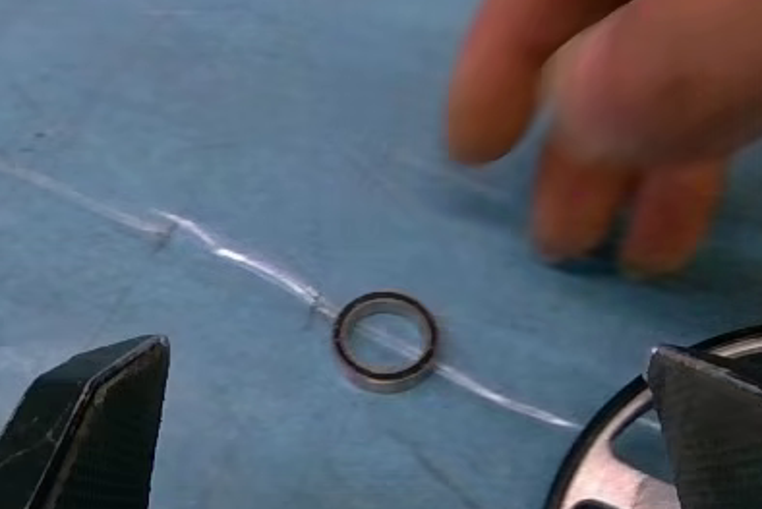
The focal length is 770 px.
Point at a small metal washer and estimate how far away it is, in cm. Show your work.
Location: (383, 302)
Edge pixels: (333, 341), (438, 341)
Span in pixels = 438 - 333 = 105 px
Physical span ~ 2.0 cm
Depth = focal length * physical span / span in pixels = 770 * 2.0 / 105 = 14.7 cm
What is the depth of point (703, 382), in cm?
8.9
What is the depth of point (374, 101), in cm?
18.3
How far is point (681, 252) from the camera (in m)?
0.143
